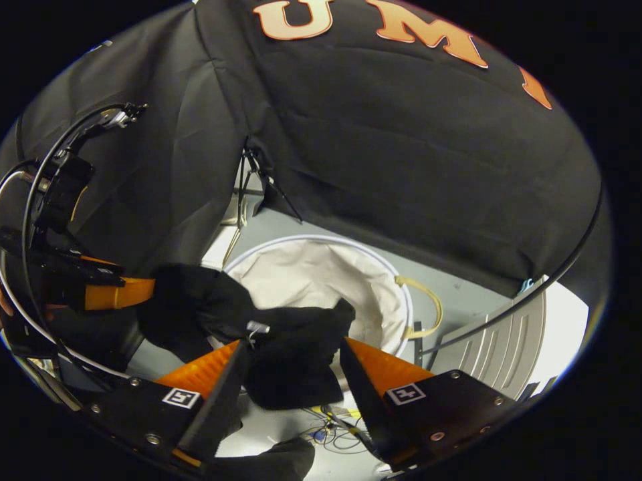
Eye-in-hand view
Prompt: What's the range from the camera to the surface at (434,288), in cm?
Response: 107.5 cm

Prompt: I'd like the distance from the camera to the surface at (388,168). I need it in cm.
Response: 78.1 cm

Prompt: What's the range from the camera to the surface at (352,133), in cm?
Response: 70.5 cm

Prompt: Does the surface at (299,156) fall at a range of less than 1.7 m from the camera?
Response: Yes

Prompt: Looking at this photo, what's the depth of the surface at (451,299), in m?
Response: 1.052 m

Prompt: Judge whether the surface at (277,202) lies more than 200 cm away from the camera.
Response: No

